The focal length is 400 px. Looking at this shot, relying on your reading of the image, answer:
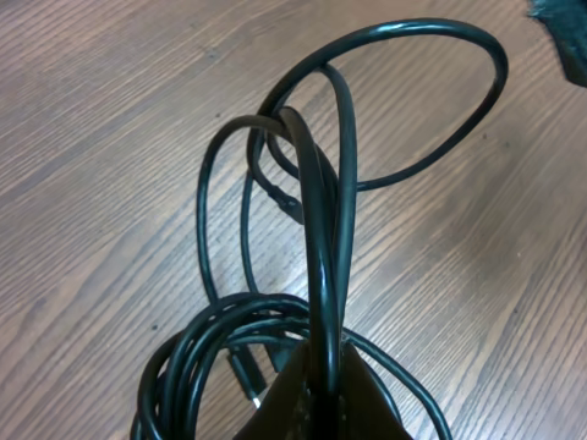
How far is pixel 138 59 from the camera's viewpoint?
0.398 meters

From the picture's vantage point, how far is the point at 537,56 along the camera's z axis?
437 millimetres

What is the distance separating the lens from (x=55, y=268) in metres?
0.339

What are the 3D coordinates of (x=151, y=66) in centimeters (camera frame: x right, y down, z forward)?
(-13.6, -14.8, 39.7)

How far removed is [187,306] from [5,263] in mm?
147

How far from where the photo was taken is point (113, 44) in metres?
0.401

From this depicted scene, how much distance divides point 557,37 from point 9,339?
40.1 centimetres

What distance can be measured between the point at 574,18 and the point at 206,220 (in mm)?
291

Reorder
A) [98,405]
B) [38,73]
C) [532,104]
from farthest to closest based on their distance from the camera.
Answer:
1. [532,104]
2. [38,73]
3. [98,405]

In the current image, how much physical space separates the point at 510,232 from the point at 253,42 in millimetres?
323

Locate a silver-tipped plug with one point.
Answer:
[251, 378]

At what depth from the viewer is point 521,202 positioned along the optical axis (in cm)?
38.3

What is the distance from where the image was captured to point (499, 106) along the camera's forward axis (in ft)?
1.356

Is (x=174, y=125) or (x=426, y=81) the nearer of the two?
(x=174, y=125)

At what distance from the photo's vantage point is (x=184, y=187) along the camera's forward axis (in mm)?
365

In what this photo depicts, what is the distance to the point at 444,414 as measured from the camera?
32.4 cm

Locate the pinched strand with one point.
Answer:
[328,281]

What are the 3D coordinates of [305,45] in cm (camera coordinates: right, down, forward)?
(1.3, -18.3, 41.6)

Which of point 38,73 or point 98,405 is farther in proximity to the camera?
point 38,73
